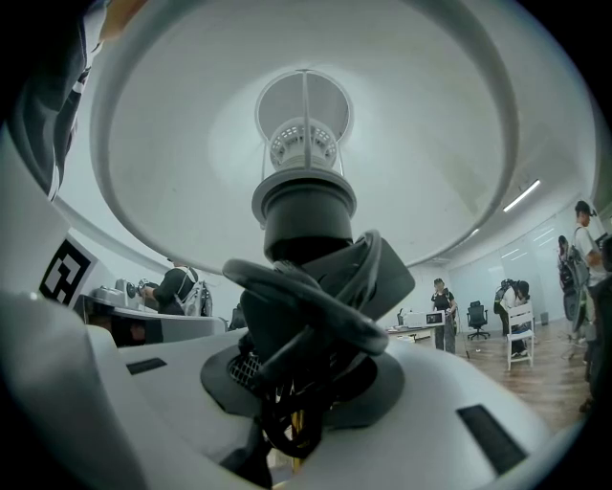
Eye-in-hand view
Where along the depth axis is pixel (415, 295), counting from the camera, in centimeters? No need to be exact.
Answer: 400 centimeters
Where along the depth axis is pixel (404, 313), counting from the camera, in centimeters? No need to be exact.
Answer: 351 centimeters
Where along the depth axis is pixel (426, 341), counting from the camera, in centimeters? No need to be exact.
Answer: 302 centimeters
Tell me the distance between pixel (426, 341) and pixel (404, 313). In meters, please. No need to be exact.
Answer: 1.14 meters
